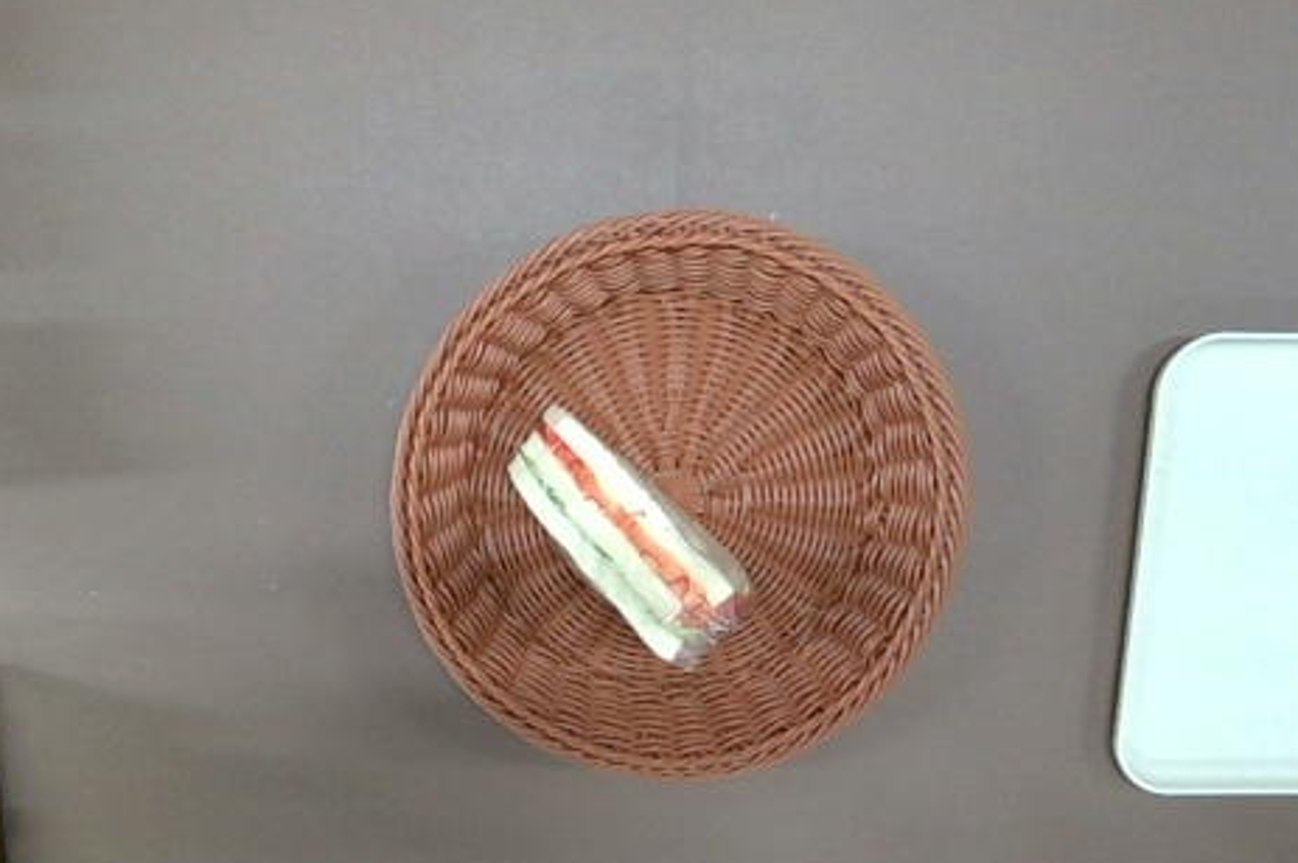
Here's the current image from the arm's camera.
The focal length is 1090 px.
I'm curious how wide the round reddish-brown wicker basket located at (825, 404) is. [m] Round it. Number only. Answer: 0.29
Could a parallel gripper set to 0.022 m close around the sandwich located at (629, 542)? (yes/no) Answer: No.
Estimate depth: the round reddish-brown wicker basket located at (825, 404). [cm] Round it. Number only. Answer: 58
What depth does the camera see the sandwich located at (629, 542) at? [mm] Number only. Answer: 516
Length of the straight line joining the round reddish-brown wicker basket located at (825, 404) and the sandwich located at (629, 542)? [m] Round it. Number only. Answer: 0.15
